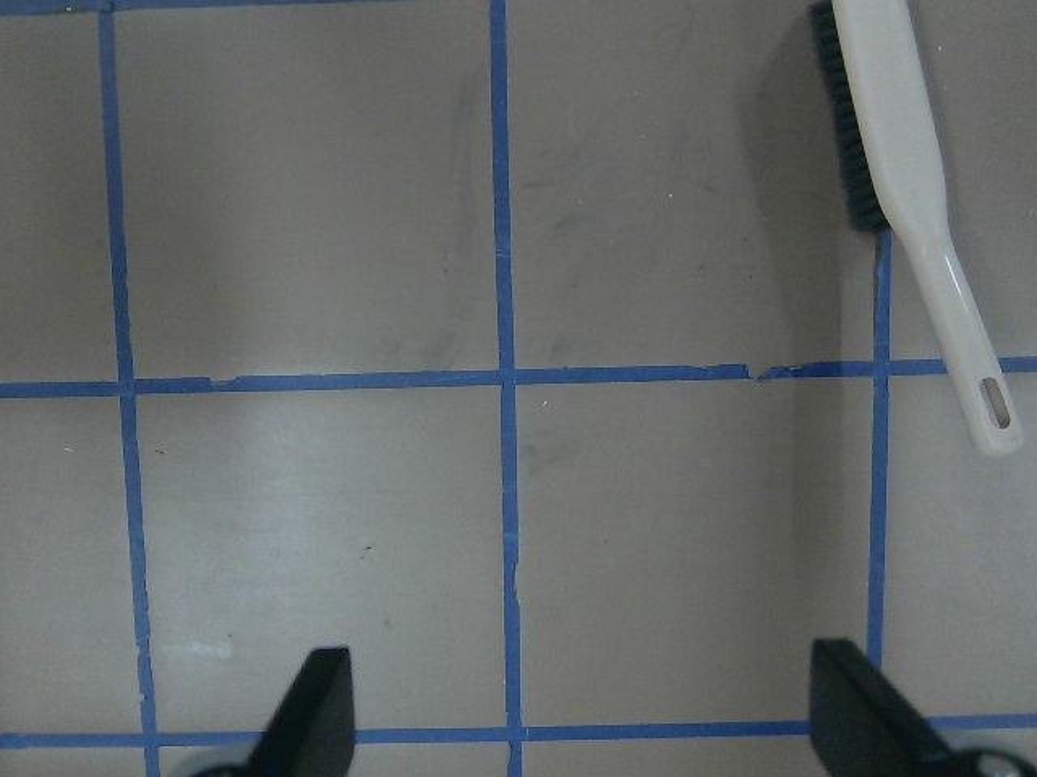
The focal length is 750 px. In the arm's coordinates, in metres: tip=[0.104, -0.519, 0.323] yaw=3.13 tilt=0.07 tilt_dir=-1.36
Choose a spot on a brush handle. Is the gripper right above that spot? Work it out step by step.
Brush handle: pixel (969, 360)
Going straight down, the gripper lands at: (550, 464)
Gap right in the image ≈ 0.222 m
Gap up in the image ≈ 0.064 m
Image right, in the arm's axes = (cos(yaw), sin(yaw)) = (cos(3.13), sin(3.13)) = (-1.000, 0.012)
Image up, in the arm's axes = (-sin(yaw), cos(yaw)) = (-0.012, -1.000)
Move = gap right × image right + gap up × image up = 0.222 × (-1.000, 0.012) + 0.064 × (-0.012, -1.000) = (-0.223, -0.061) m
New position = tip + move = (0.104, -0.519) + (-0.223, -0.061) = (-0.119, -0.580) m
Length of the move = √((-0.223)² + (-0.061)²) = 0.231 m
Lined up (within 0.02 m)? 0.231 ≥ 0.02, so no
